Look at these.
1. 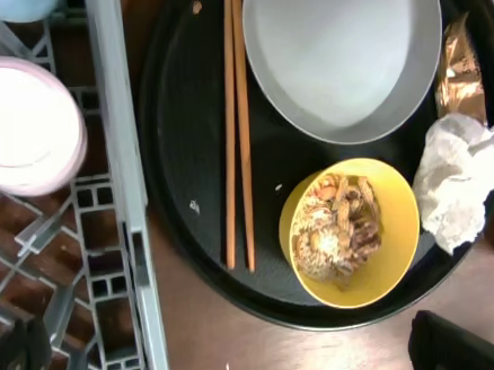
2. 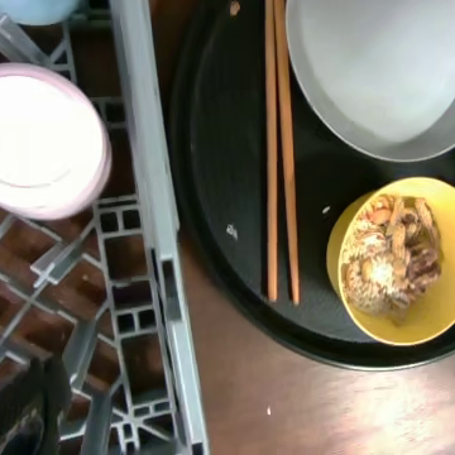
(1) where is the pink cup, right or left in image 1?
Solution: Left
